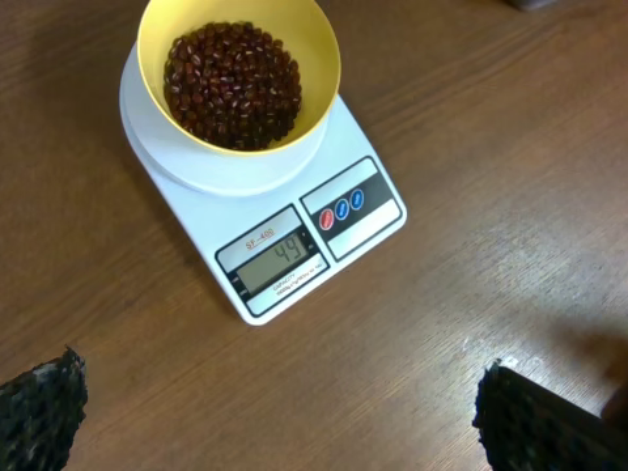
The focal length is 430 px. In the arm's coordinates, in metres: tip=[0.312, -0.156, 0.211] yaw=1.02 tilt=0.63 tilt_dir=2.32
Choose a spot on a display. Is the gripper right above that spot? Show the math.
Display: at (285, 253)
Spot straight below the gripper: (229, 326)
Offset right in the image ≈ 0.039 m
Offset up in the image ≈ 0.053 m
Image right, in the arm's axes = (cos(yaw), sin(yaw)) = (cos(1.02), sin(1.02)) = (0.523, 0.852)
Image up, in the arm's axes = (-sin(yaw), cos(yaw)) = (-0.852, 0.523)
Move = offset right * image right + offset up * image up = 0.039 * (0.523, 0.852) + 0.053 * (-0.852, 0.523) = (-0.025, 0.061) m
New position = tip + move = (0.312, -0.156) + (-0.025, 0.061) = (0.287, -0.095) m
Length of the move = sqrt((-0.025)^2 + 0.061^2) = 0.066 m
Lined up (within 0.02 m)? 0.066 >= 0.02, so no
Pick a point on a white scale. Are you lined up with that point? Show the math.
White scale: at (283, 213)
Spot straight below the gripper: (229, 326)
Offset right in the image ≈ 0.036 m
Offset up in the image ≈ 0.082 m
Image right, in the arm's axes = (cos(yaw), sin(yaw)) = (cos(1.02), sin(1.02)) = (0.523, 0.852)
Image up, in the arm's axes = (-sin(yaw), cos(yaw)) = (-0.852, 0.523)
Move = offset right * image right + offset up * image up = 0.036 * (0.523, 0.852) + 0.082 * (-0.852, 0.523) = (-0.051, 0.074) m
New position = tip + move = (0.312, -0.156) + (-0.051, 0.074) = (0.261, -0.082) m
Length of the move = sqrt((-0.051)^2 + 0.074^2) = 0.090 m
Lined up (within 0.02 m)? 0.090 >= 0.02, so no
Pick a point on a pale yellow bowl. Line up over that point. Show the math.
Pale yellow bowl: at (309, 46)
Spot straight below the gripper: (229, 326)
Offset right in the image ≈ 0.044 m
Offset up in the image ≈ 0.187 m
Image right, in the arm's axes = (cos(yaw), sin(yaw)) = (cos(1.02), sin(1.02)) = (0.523, 0.852)
Image up, in the arm's axes = (-sin(yaw), cos(yaw)) = (-0.852, 0.523)
Move = offset right * image right + offset up * image up = 0.044 * (0.523, 0.852) + 0.187 * (-0.852, 0.523) = (-0.136, 0.135) m
New position = tip + move = (0.312, -0.156) + (-0.136, 0.135) = (0.176, -0.021) m
Length of the move = sqrt((-0.136)^2 + 0.135^2) = 0.192 m
Lined up already (within 0.02 m)? 0.192 >= 0.02, so no
